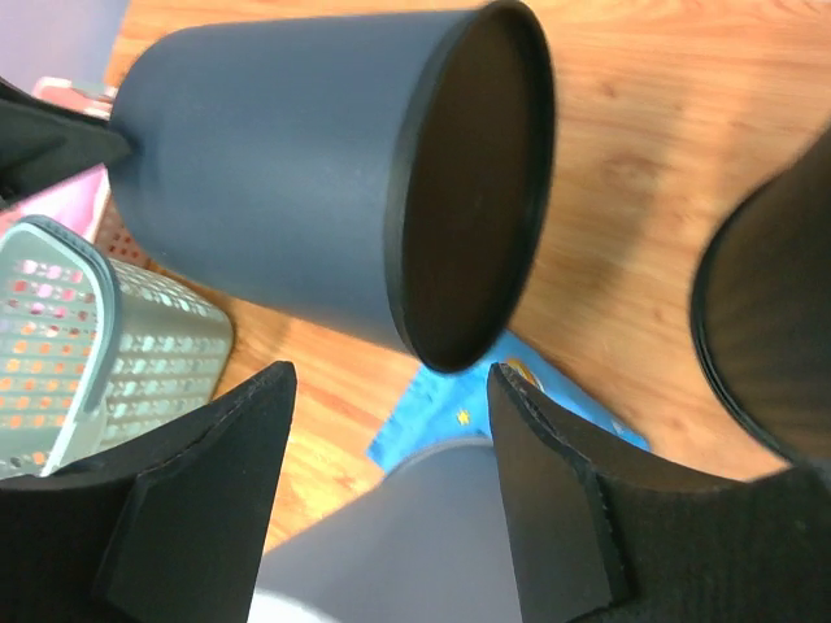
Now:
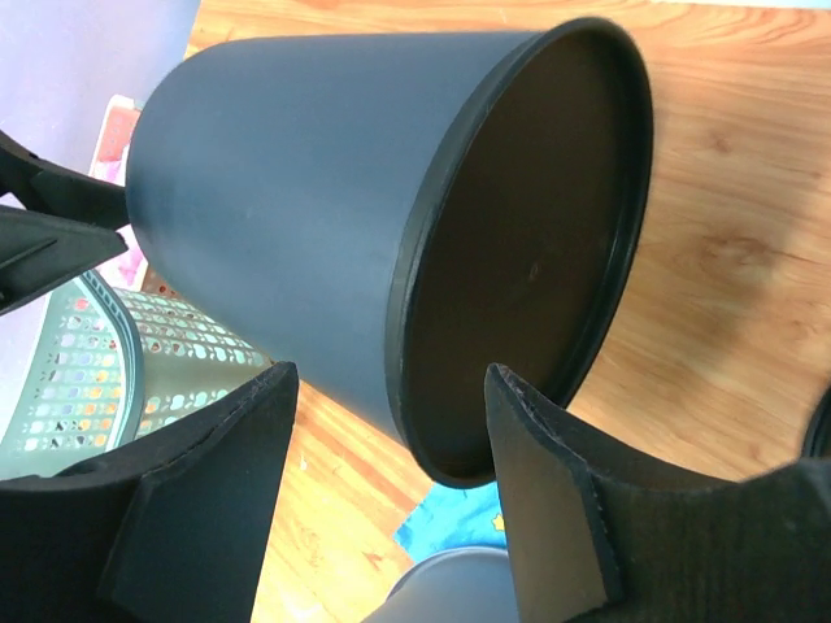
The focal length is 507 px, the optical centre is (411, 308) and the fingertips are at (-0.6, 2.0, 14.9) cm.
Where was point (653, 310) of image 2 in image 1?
[572, 220]
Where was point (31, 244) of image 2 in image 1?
[41, 142]
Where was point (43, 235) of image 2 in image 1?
[54, 132]
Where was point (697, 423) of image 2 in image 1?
[614, 300]
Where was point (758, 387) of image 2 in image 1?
[655, 265]
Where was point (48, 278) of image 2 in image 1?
[52, 178]
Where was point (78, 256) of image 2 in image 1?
[86, 155]
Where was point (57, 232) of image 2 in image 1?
[67, 131]
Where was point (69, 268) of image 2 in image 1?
[74, 168]
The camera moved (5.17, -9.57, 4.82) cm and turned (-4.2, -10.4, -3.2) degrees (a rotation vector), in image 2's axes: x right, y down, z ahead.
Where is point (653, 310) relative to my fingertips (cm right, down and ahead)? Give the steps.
In image 1: (572, 220)
Lens distortion: small
Without the rotation = (572, 220) rotated by (4.2, 10.4, 3.2) degrees = (691, 185)
Shift in y = 185 - 310 = -125 px
Pixels from centre = 185 - 308 = -123 px
Depth = (focal length * move down - pixels from centre * move ahead) / shift = (507 * (-9.57) - (-123) * 4.82) / (-125) = (-4851.99 - (-592.86)) / (-125) = -4259.13 / (-125) = 34.1 cm
Right of the camera = (x - centre x) * depth / focal length = (653 - 411) * 34.1 / 507 = 16.3 cm
Down from the camera = (y - centre y) * depth / focal length = (310 - 308) * 34.1 / 507 = 0.1 cm
From the fingertips = (right, down, depth) - fingertips = (16.3, 0.1, 34.1) - (-0.6, 2.0, 14.9) = (16.9, -1.9, 19.2) cm
Is that point where the fingertips would close? no
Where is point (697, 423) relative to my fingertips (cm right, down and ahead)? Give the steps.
In image 1: (614, 300)
Lens distortion: small
Without the rotation = (614, 300) rotated by (4.2, 10.4, 3.2) degrees = (733, 275)
Shift in y = 275 - 423 = -148 px
Pixels from centre = 275 - 308 = -33 px
Depth = (focal length * move down - pixels from centre * move ahead) / shift = (507 * (-9.57) - (-33) * 4.82) / (-148) = (-4851.99 - (-159.06)) / (-148) = -4692.93 / (-148) = 31.7 cm
Right of the camera ≈ 18.1 cm
Down from the camera ≈ 7.3 cm
From the fingertips = (right, down, depth) - fingertips = (18.1, 7.3, 31.7) - (-0.6, 2.0, 14.9) = (18.7, 5.3, 16.8) cm
Is that point where the fingertips would close? no
